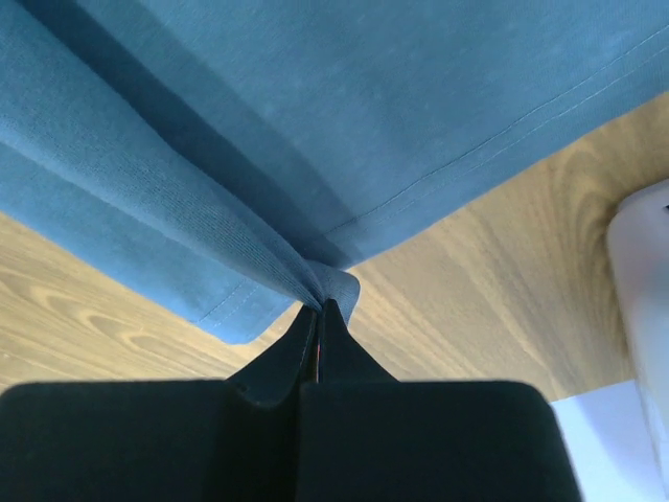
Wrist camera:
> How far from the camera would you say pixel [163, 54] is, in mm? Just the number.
113
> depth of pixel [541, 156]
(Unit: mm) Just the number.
144
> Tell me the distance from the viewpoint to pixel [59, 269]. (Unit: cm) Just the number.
17.4
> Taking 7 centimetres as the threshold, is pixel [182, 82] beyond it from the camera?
Yes
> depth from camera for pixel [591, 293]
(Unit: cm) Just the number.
20.9
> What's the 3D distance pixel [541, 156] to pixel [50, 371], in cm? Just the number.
27.4
